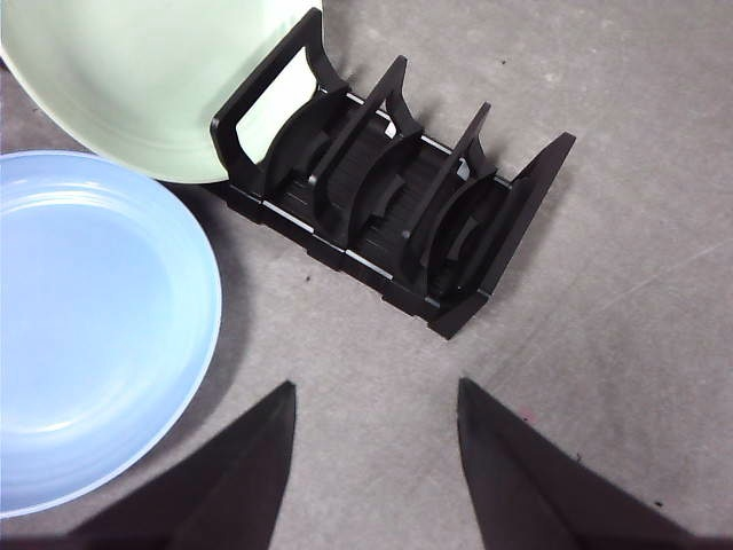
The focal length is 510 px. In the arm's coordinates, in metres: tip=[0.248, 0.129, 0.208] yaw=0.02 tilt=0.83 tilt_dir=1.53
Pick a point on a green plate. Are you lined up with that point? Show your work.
Green plate: pixel (138, 81)
Spot straight below the gripper: (350, 470)
Gap right in the picture ≈ -0.129 m
Gap up in the picture ≈ 0.195 m
Picture right, in the arm's axes = (cos(yaw), sin(yaw)) = (cos(0.02), sin(0.02)) = (1.000, 0.020)
Picture up, in the arm's axes = (-sin(yaw), cos(yaw)) = (-0.020, 1.000)
Move = gap right × picture right + gap up × picture up = -0.129 × (1.000, 0.020) + 0.195 × (-0.020, 1.000) = (-0.133, 0.192) m
Goal = tip + move = (0.248, 0.129) + (-0.133, 0.192) = (0.115, 0.321) m
Distance to move = √((-0.133)² + 0.192²) = 0.234 m
Lined up (within 0.02 m)? 0.234 ≥ 0.02, so no
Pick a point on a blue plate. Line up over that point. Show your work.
Blue plate: pixel (92, 334)
Spot straight below the gripper: (350, 470)
Gap right in the picture ≈ -0.150 m
Gap up in the picture ≈ 0.068 m
Picture right, in the arm's axes = (cos(yaw), sin(yaw)) = (cos(0.02), sin(0.02)) = (1.000, 0.020)
Picture up, in the arm's axes = (-sin(yaw), cos(yaw)) = (-0.020, 1.000)
Move = gap right × picture right + gap up × picture up = -0.150 × (1.000, 0.020) + 0.068 × (-0.020, 1.000) = (-0.151, 0.065) m
Goal = tip + move = (0.248, 0.129) + (-0.151, 0.065) = (0.097, 0.194) m
Distance to move = √((-0.151)² + 0.065²) = 0.164 m
Already lined up (within 0.02 m)? 0.164 ≥ 0.02, so no
